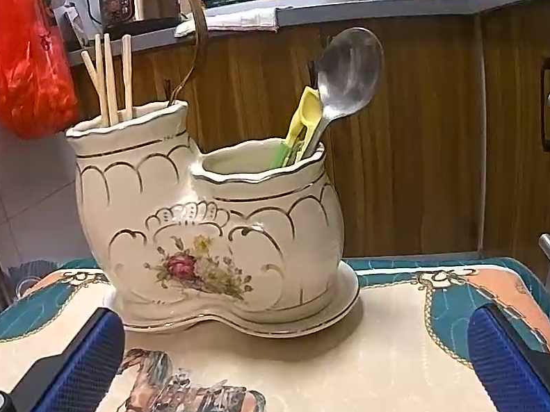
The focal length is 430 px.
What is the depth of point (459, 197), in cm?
110.3
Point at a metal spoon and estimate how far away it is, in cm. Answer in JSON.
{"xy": [349, 69], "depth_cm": 22.5}
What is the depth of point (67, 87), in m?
0.974
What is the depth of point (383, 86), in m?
1.038
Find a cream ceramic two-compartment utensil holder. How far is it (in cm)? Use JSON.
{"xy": [233, 238], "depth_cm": 23.1}
